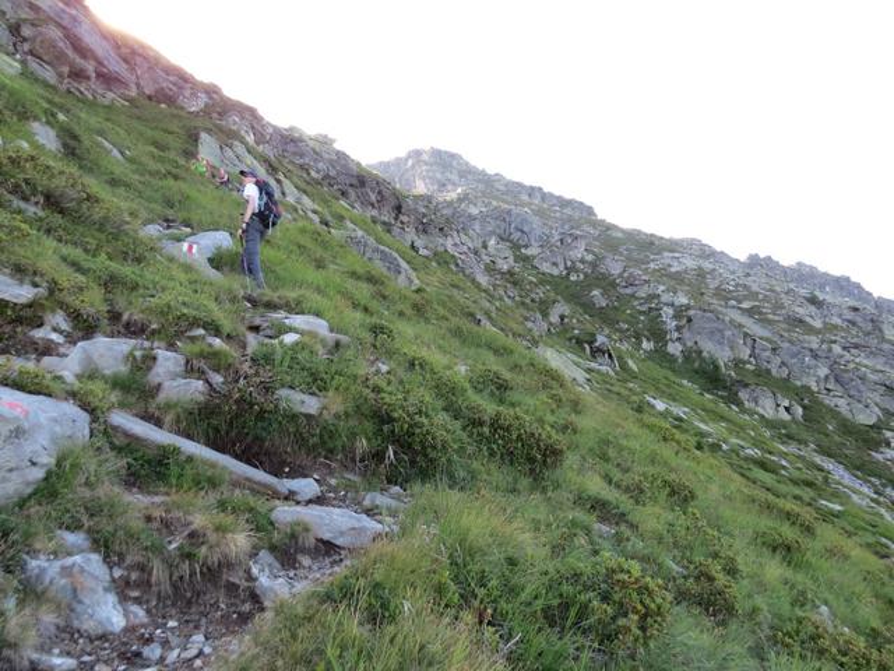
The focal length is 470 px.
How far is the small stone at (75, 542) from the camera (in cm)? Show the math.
Opposite edges: (57, 542), (90, 542)
True size ≈ 25.4 cm
Size in pixels = 90 - 57 = 33 px
Depth = focal length × true size / size in pixels = 470 × 25.4 / 33 = 361.8 cm
